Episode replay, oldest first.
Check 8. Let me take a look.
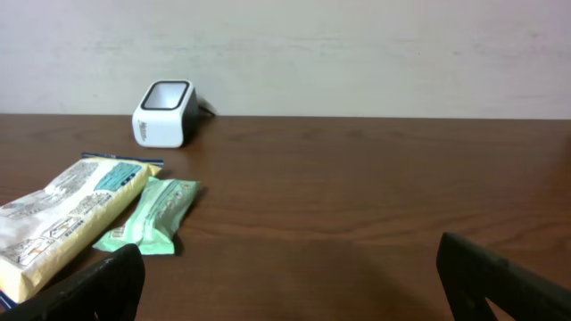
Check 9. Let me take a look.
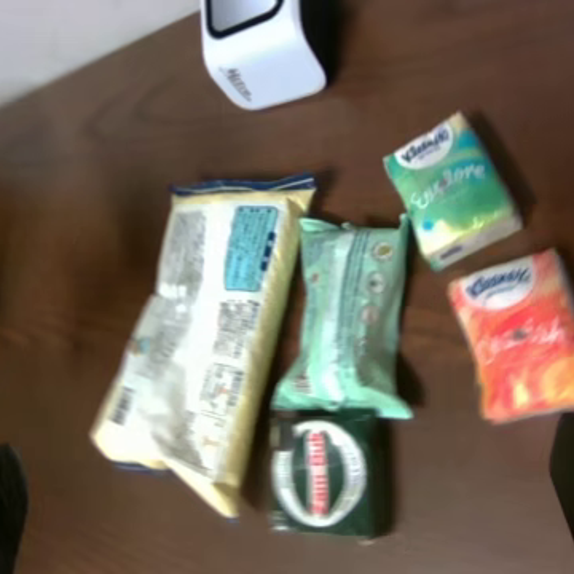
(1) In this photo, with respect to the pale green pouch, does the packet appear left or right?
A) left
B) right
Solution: A
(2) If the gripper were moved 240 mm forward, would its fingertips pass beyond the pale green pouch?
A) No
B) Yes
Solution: B
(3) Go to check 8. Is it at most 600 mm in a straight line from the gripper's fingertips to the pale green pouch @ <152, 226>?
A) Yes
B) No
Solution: A
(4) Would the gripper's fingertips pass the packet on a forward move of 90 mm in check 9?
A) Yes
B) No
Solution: B
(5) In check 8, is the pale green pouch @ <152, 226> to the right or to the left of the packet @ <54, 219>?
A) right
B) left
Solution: A
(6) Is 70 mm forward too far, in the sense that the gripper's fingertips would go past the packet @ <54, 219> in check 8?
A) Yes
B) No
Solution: B
